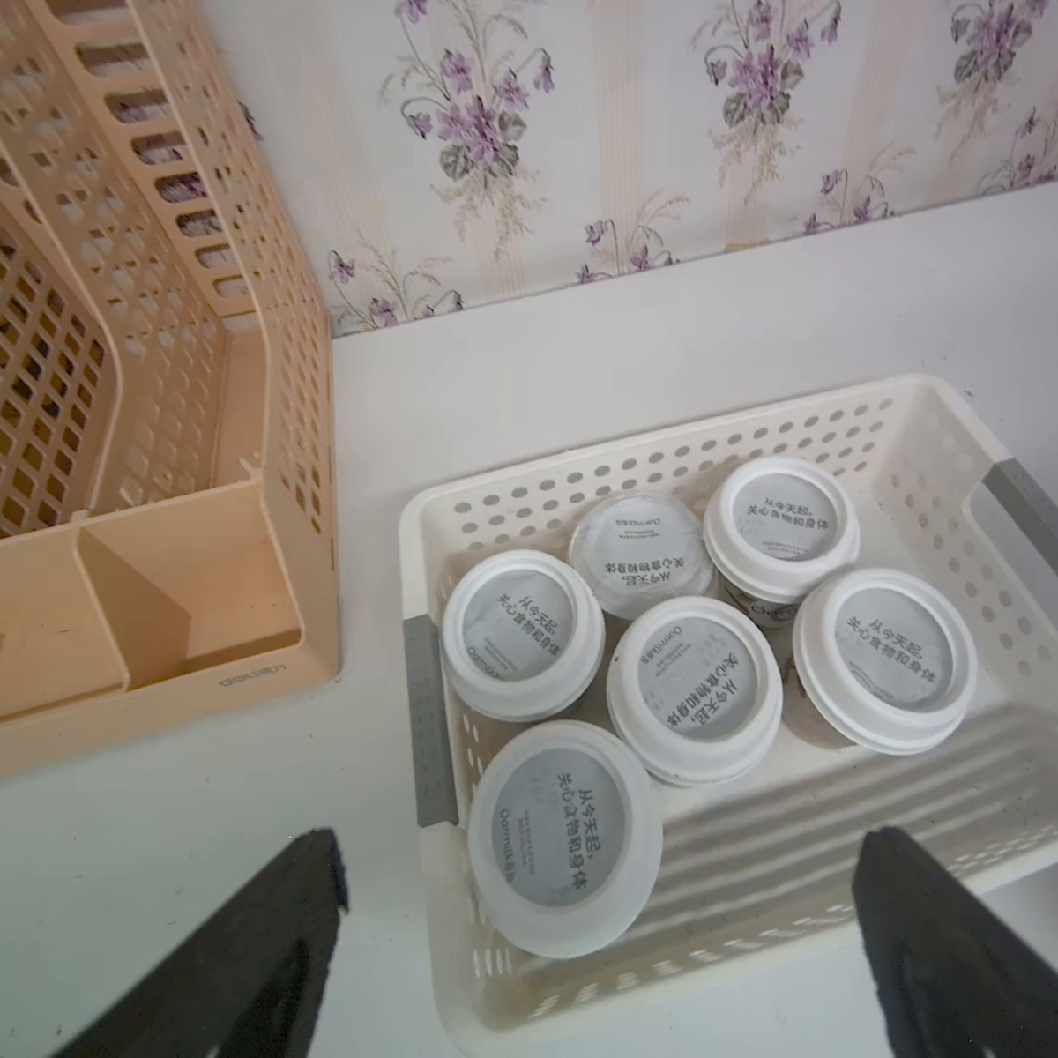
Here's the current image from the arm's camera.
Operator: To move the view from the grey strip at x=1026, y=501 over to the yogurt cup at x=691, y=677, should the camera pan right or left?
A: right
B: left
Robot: B
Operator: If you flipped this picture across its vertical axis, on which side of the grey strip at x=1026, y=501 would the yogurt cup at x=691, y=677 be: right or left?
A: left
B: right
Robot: B
